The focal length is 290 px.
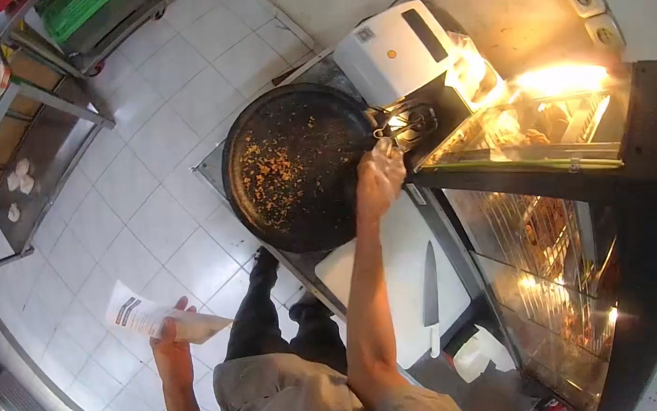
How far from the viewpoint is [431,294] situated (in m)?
0.737

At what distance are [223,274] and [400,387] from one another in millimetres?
1199

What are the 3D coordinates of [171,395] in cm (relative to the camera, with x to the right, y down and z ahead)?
(-25.3, 30.5, 33.8)

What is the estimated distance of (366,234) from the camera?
490 mm

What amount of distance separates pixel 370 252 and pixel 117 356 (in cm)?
162.9

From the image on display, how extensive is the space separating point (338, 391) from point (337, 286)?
297mm

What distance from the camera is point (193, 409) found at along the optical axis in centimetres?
34.7

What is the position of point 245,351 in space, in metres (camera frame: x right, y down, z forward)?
(-0.203, 0.359, 0.621)

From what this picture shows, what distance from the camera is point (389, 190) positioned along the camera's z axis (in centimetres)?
51.3

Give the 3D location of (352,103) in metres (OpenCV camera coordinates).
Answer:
(0.058, -0.238, 0.642)

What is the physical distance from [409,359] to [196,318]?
597mm

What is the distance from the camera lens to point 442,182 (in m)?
0.544

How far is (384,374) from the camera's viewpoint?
35.6 centimetres

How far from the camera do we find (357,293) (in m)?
0.459

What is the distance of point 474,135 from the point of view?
1.898ft

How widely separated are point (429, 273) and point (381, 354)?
1.296 ft

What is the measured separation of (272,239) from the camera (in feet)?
1.913
